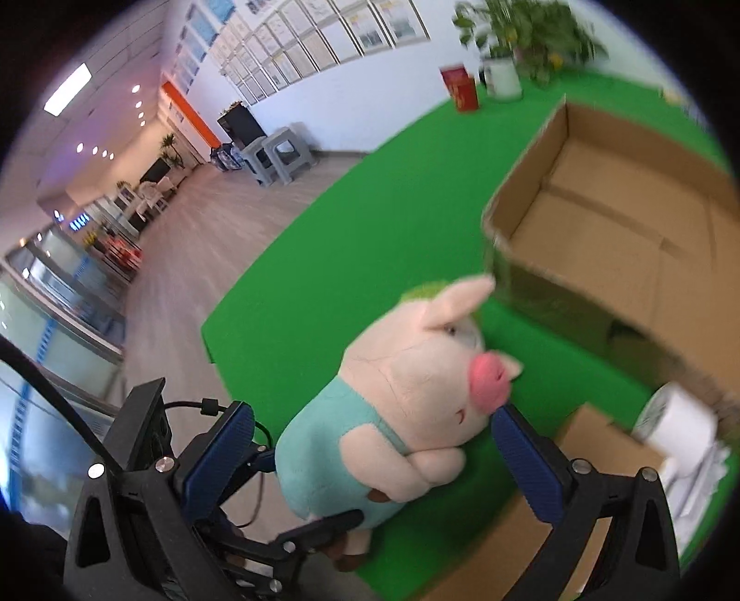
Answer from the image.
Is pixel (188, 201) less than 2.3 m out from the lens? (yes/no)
no
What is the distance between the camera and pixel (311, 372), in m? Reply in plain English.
That's 0.313 m.
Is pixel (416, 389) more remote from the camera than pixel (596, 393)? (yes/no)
no
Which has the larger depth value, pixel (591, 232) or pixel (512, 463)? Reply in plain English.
Pixel (591, 232), it's more distant.
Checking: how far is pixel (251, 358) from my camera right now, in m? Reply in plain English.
Estimated at 0.368 m.
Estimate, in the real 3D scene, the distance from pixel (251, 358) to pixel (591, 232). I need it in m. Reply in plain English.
I get 0.458 m.
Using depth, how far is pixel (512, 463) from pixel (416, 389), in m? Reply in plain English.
0.067 m
